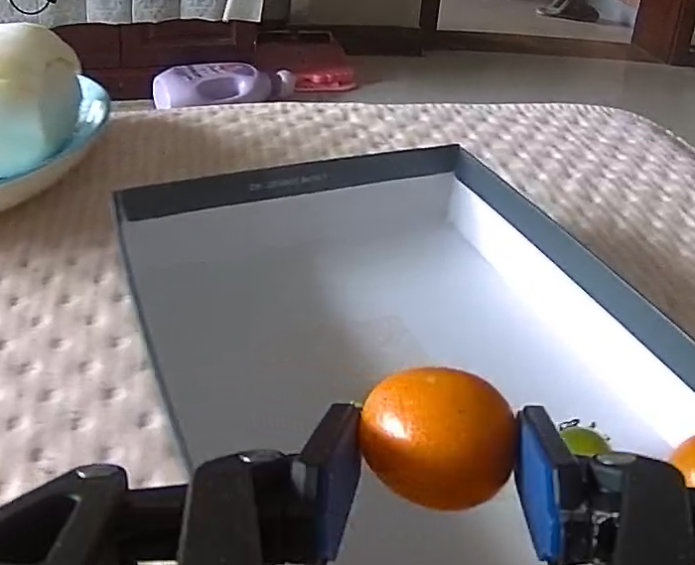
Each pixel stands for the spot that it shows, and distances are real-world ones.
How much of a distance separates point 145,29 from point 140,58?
71 millimetres

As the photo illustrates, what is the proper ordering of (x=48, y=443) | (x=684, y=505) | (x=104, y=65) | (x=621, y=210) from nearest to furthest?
1. (x=684, y=505)
2. (x=48, y=443)
3. (x=621, y=210)
4. (x=104, y=65)

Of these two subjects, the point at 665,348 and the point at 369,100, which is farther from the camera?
the point at 369,100

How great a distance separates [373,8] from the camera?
6.864 feet

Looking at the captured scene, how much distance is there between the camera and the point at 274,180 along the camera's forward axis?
334 millimetres

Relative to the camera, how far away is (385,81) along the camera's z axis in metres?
2.00

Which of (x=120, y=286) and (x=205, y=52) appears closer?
(x=120, y=286)

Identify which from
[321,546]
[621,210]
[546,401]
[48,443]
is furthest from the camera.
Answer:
[621,210]

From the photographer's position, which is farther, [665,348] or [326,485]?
[665,348]

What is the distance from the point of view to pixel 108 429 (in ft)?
0.82

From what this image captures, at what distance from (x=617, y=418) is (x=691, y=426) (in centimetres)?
3.1

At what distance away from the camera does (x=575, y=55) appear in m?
2.44

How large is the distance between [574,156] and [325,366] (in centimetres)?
27.2

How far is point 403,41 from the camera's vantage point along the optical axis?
2147 millimetres

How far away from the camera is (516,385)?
0.28 metres

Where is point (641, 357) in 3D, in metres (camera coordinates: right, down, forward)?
(0.110, 0.029, 0.262)

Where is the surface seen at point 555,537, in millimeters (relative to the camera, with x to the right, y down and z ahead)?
(30, 39, 104)

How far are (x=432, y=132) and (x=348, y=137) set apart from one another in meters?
0.06

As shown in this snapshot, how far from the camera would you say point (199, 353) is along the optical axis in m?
0.28

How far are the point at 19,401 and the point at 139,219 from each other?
9.7 centimetres

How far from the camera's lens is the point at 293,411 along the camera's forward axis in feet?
0.86

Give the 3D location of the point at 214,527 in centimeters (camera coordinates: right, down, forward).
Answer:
(-1.6, 2.9, 8.4)

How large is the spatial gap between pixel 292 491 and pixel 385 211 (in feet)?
0.86
